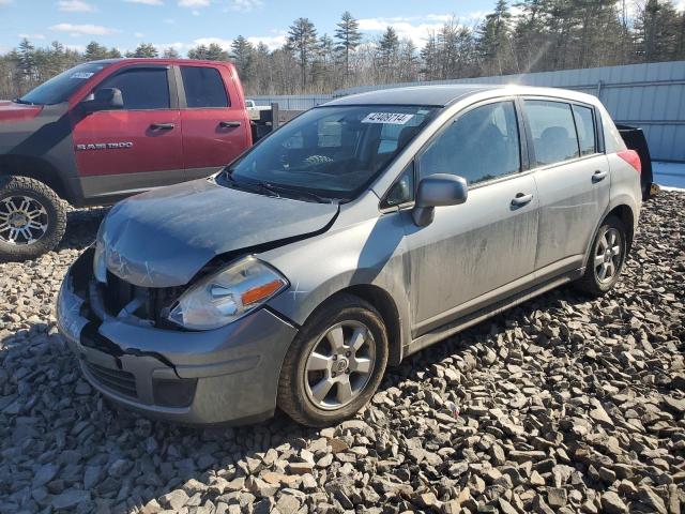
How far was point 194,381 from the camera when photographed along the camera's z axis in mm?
2396

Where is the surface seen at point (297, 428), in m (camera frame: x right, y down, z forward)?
(-0.24, 0.92, 2.86)

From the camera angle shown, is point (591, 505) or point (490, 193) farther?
point (490, 193)

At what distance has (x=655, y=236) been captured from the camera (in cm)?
656

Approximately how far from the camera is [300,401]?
8.61 ft

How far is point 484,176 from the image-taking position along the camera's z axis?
3453 millimetres

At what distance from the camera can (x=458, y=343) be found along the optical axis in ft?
12.5

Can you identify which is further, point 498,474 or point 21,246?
point 21,246

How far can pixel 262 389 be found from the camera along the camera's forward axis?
2.49m

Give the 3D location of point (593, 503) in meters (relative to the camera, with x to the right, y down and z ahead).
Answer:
(1.11, 1.09, 2.35)

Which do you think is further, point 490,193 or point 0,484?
point 490,193

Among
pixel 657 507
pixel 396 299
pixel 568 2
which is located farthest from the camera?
pixel 568 2

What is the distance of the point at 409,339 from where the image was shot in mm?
3080

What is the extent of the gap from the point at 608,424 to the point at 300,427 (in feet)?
5.48

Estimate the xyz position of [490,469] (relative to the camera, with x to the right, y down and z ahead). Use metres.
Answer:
(0.70, 1.01, 2.54)

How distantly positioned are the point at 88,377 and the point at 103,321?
1.14 feet

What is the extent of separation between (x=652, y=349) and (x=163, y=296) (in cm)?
330

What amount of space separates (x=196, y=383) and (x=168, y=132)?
14.9ft

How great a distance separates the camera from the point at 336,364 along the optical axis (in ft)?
9.09

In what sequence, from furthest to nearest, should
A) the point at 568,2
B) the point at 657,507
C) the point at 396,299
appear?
the point at 568,2
the point at 396,299
the point at 657,507

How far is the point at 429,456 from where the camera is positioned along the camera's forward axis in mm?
2646

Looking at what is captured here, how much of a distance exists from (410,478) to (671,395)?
180 cm

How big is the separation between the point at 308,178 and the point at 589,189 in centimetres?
229
